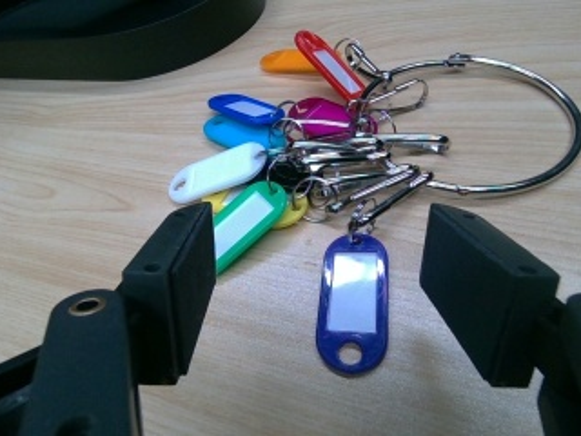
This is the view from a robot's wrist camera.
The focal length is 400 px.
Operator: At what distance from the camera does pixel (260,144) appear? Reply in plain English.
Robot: Along the camera's viewing axis, pixel (260,144) is 164 millimeters out.
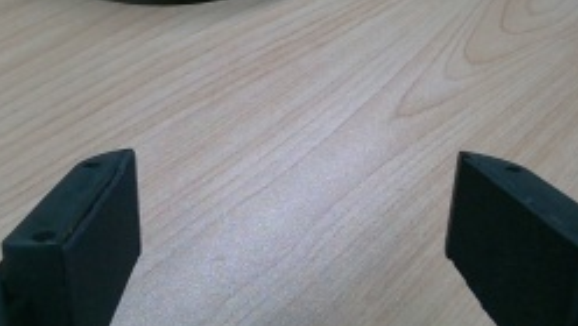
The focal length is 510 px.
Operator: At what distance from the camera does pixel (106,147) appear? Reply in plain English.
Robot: Along the camera's viewing axis, pixel (106,147) is 166 millimeters out.
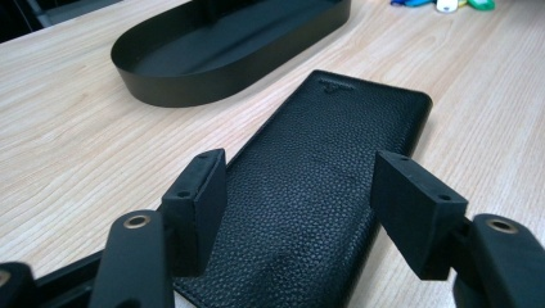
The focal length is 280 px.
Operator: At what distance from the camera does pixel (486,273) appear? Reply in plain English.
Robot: Along the camera's viewing axis, pixel (486,273) is 53 millimeters out.
